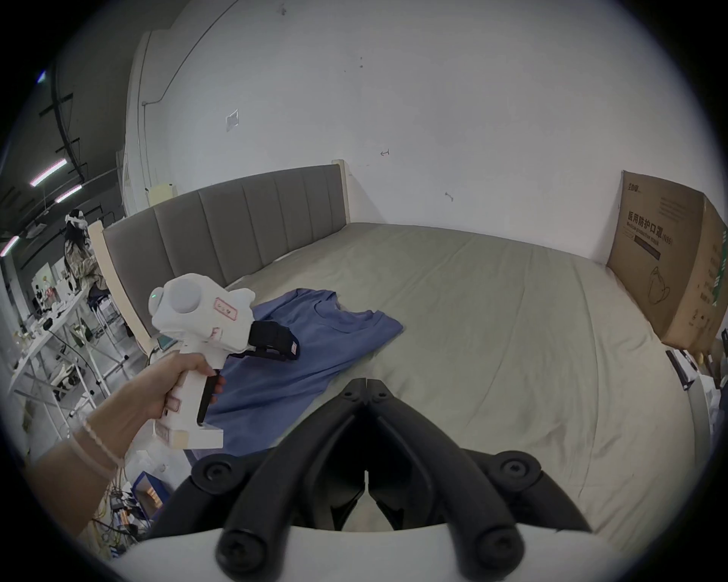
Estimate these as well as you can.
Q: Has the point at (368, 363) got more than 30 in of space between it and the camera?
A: no
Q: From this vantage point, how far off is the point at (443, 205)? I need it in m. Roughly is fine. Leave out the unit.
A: 0.97
